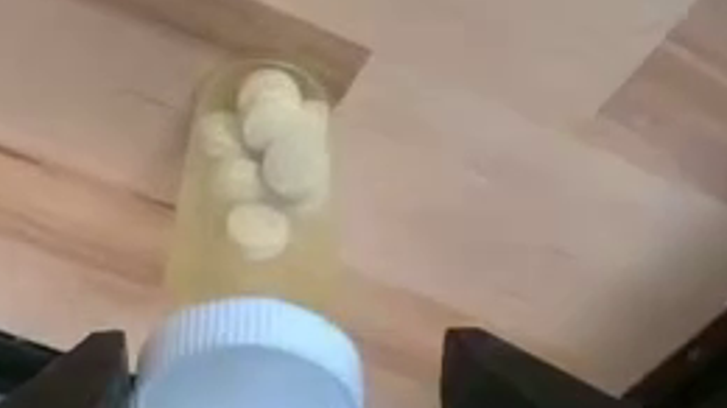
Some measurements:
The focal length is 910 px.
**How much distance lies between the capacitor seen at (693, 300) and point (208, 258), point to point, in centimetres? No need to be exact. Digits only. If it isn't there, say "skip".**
skip

